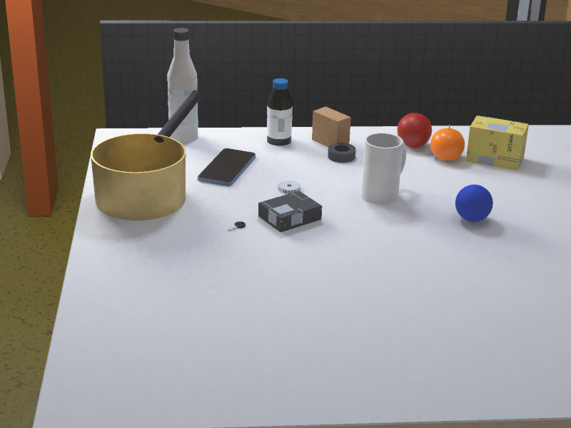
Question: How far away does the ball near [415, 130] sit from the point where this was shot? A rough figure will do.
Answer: I'd estimate 2.1 m.

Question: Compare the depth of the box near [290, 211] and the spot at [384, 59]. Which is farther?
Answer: It's the spot at [384, 59].

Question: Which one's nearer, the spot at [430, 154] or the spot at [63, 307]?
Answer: The spot at [63, 307] is closest.

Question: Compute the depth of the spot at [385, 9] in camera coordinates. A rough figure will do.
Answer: It's 5.0 m away.

